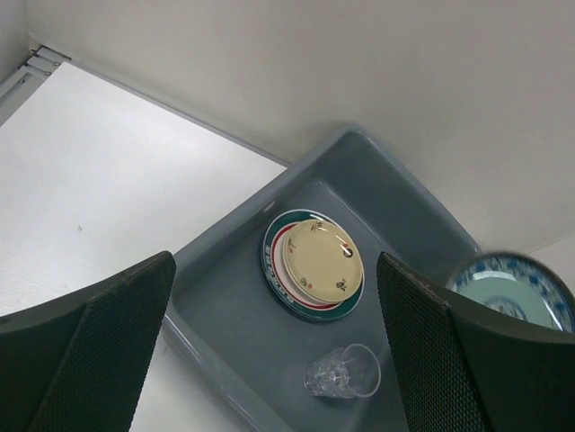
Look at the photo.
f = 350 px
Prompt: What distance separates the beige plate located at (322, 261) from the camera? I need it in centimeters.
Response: 61.3 cm

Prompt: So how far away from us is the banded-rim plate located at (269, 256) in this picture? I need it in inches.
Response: 22.3 in

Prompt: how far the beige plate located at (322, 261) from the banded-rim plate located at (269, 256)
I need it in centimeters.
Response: 10.2 cm

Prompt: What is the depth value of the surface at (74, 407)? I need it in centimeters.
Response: 8.0 cm

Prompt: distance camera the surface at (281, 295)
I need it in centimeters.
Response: 54.5 cm

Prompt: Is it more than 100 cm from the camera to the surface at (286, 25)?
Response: Nope

